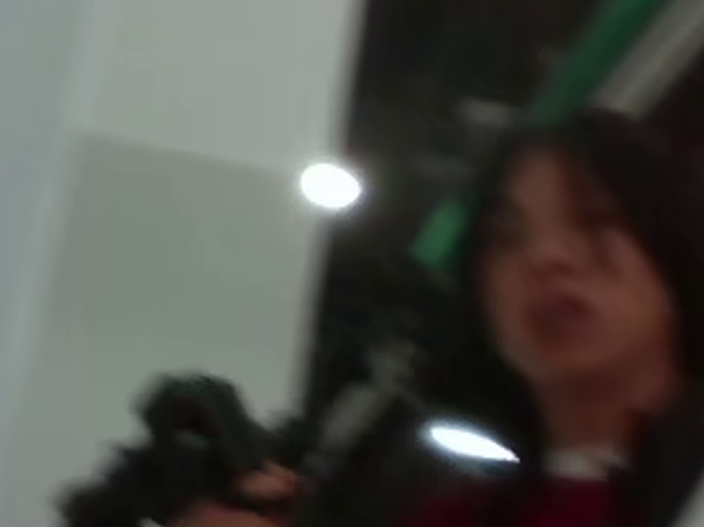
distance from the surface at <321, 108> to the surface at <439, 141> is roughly 1.87m
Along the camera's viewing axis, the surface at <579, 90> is 3.18m out.
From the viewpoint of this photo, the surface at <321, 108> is 1.91m away.
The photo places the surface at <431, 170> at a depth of 3.74m.
